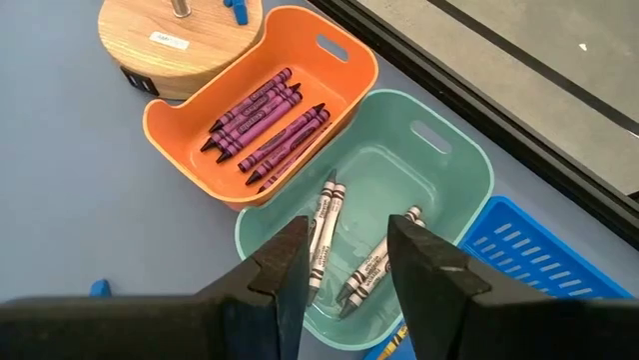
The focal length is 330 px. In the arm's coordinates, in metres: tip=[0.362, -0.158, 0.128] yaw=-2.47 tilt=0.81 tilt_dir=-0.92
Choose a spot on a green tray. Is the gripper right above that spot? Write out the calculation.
Green tray: at (450, 171)
Spot straight below the gripper: (328, 286)
Error right in the picture ≈ 0.088 m
Error up in the picture ≈ 0.077 m
Picture right, in the arm's axes = (cos(yaw), sin(yaw)) = (cos(-2.47), sin(-2.47)) = (-0.783, -0.622)
Picture up, in the arm's axes = (-sin(yaw), cos(yaw)) = (0.622, -0.783)
Move = error right · picture right + error up · picture up = 0.088 · (-0.783, -0.622) + 0.077 · (0.622, -0.783) = (-0.021, -0.115) m
New position = tip + move = (0.362, -0.158) + (-0.021, -0.115) = (0.341, -0.273) m
Length of the move = √((-0.021)² + (-0.115)²) = 0.117 m
Lined up (within 0.02 m)? 0.117 ≥ 0.02, so no
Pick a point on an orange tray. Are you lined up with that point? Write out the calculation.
Orange tray: at (329, 55)
Spot straight below the gripper: (328, 286)
Error right in the picture ≈ 0.000 m
Error up in the picture ≈ 0.175 m
Picture right, in the arm's axes = (cos(yaw), sin(yaw)) = (cos(-2.47), sin(-2.47)) = (-0.783, -0.622)
Picture up, in the arm's axes = (-sin(yaw), cos(yaw)) = (0.622, -0.783)
Move = error right · picture right + error up · picture up = 0.000 · (-0.783, -0.622) + 0.175 · (0.622, -0.783) = (0.109, -0.137) m
New position = tip + move = (0.362, -0.158) + (0.109, -0.137) = (0.471, -0.295) m
Length of the move = √(0.109² + (-0.137)²) = 0.175 m
Lined up (within 0.02 m)? 0.175 ≥ 0.02, so no
